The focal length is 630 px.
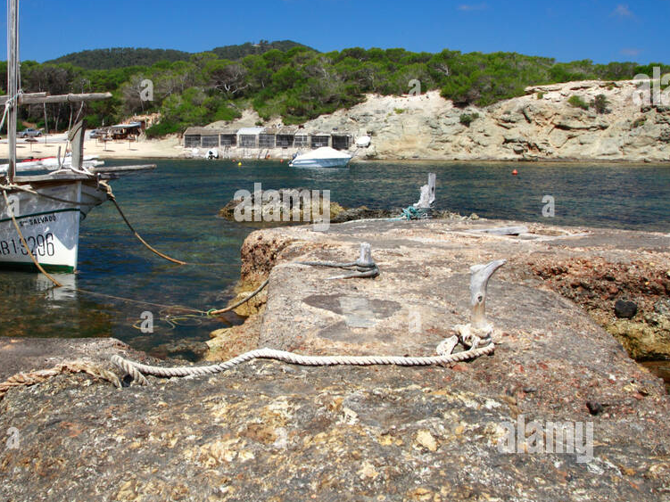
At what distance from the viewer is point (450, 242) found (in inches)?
381

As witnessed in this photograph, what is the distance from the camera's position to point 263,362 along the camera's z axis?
14.6 feet

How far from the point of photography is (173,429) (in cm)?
344

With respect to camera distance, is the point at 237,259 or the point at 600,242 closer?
the point at 600,242

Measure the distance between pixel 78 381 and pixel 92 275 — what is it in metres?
9.21

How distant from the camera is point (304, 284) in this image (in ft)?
22.4

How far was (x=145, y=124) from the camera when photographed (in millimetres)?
75839

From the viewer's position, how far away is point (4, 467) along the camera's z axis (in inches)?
133

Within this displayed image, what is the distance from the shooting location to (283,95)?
239 ft

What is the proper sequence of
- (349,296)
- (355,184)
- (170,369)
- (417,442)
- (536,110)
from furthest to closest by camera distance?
(536,110)
(355,184)
(349,296)
(170,369)
(417,442)

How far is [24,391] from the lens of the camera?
13.5 feet

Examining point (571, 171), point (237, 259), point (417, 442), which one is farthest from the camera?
point (571, 171)

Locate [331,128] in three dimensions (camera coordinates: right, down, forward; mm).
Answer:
(-473, -12477, 64273)

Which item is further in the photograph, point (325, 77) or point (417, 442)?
point (325, 77)

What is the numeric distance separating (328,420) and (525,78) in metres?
68.9

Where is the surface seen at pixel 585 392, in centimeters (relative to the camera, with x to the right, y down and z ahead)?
(166, 95, 437)

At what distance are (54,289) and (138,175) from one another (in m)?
34.2

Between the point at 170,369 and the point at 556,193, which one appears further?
the point at 556,193

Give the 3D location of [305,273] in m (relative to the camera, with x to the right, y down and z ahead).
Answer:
(-0.36, 0.26, 7.37)

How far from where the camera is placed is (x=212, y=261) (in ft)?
46.0

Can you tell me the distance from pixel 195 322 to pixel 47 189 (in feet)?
17.5

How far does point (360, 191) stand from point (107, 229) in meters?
15.9

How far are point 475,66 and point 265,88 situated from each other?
24768 millimetres
